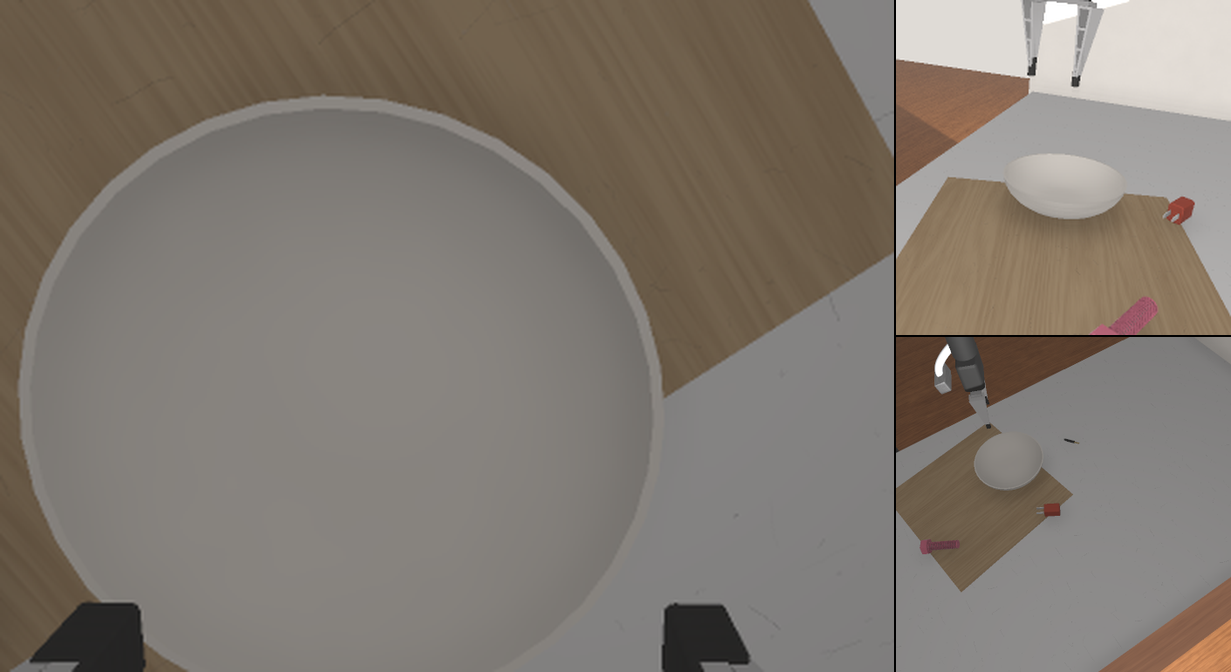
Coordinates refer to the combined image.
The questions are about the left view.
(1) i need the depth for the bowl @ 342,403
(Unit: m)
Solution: Depth: 0.27 metres.
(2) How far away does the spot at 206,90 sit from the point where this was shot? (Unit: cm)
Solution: The camera is 26 centimetres from the spot at 206,90.
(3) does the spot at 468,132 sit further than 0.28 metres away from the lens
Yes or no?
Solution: No.
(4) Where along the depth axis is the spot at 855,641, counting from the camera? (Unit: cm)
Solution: Looks like 28 centimetres.
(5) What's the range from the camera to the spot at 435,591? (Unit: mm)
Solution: Close to 267 millimetres.
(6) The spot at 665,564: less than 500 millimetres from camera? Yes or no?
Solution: Yes.
